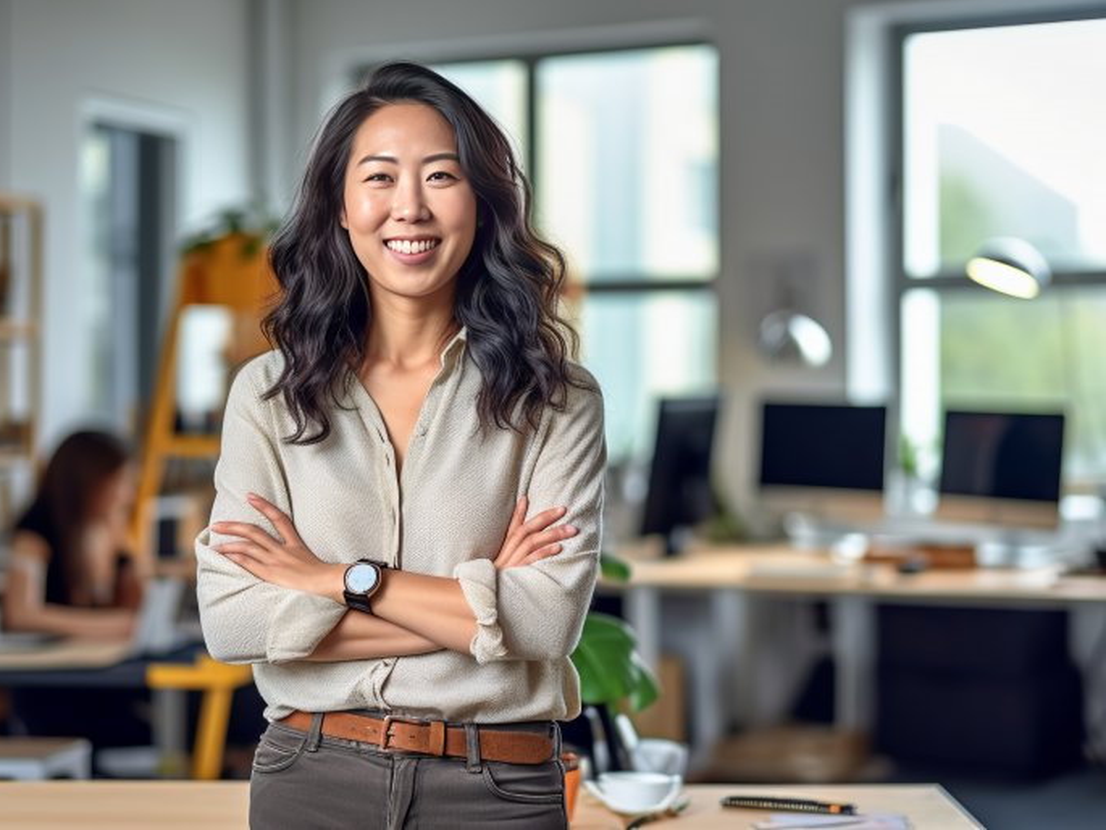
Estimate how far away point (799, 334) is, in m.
5.97
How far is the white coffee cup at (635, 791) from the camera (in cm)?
231.6
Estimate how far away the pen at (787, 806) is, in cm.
230.7
